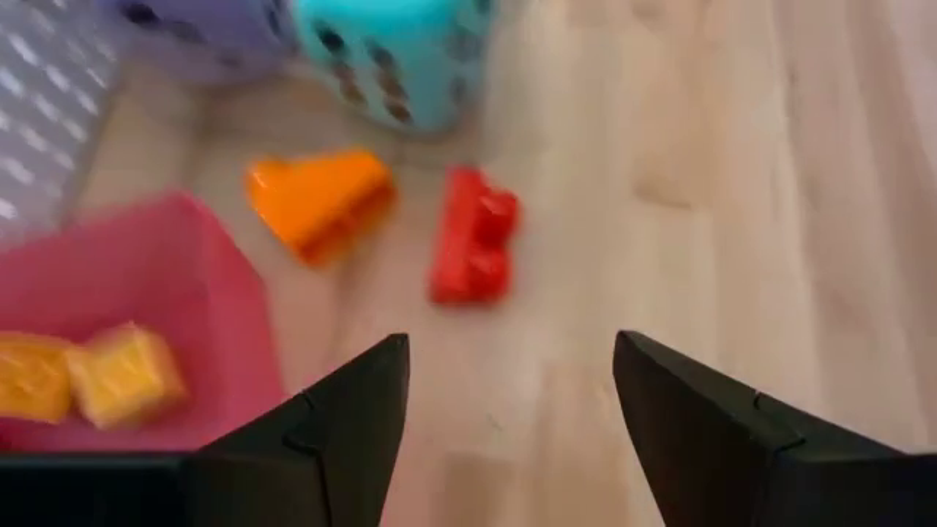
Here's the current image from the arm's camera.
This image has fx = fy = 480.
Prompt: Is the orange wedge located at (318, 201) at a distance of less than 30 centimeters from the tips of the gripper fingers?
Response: yes

